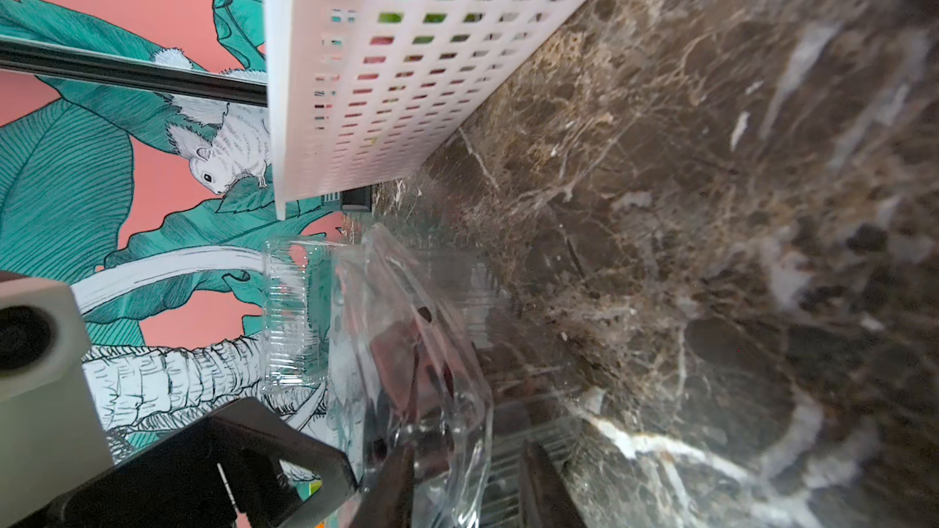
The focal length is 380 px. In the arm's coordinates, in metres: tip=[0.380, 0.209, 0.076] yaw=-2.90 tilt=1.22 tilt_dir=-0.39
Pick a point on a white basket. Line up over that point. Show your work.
White basket: pixel (362, 119)
Going straight down, the gripper lands at: (644, 427)
Offset right in the image: about -0.077 m
Offset up in the image: about 0.111 m
Image right, in the arm's axes = (cos(yaw), sin(yaw)) = (cos(-2.90), sin(-2.90)) = (-0.971, -0.239)
Image up, in the arm's axes = (-sin(yaw), cos(yaw)) = (0.239, -0.971)
Move = offset right * image right + offset up * image up = -0.077 * (-0.971, -0.239) + 0.111 * (0.239, -0.971) = (0.101, -0.089) m
Goal = tip + move = (0.380, 0.209) + (0.101, -0.089) = (0.481, 0.120) m
Distance to move = sqrt(0.101^2 + (-0.089)^2) = 0.135 m
Lined up already (within 0.02 m)? 0.135 >= 0.02, so no
